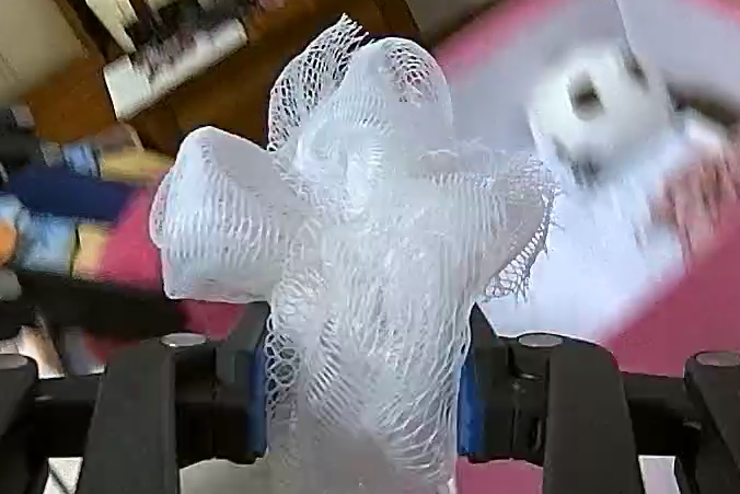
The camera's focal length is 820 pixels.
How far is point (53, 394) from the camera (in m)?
0.099
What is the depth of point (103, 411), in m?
0.087
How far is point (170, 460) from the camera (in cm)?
7.8
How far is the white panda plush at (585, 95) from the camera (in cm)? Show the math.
True span ≈ 6.1 cm
Opposite edges: (561, 62), (626, 151)
Span in pixels = √((626 - 561)² + (151 - 62)²) = 110 px
Depth = focal length × true span / span in pixels = 820 × 6.1 / 110 = 45.5 cm
